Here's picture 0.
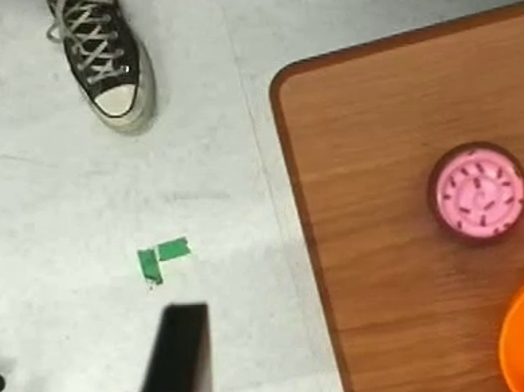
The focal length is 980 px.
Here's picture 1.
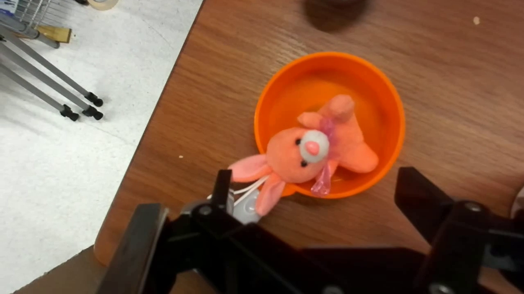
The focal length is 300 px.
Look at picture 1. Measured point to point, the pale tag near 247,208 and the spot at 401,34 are 6 in apart.
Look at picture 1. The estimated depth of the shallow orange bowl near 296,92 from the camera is 8 in.
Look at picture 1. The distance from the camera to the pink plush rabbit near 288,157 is 7 in.
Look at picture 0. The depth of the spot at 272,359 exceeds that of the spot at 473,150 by 33 in.
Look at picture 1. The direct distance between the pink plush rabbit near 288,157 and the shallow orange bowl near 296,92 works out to 2 in.
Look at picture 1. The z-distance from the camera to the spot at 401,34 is 8 in.
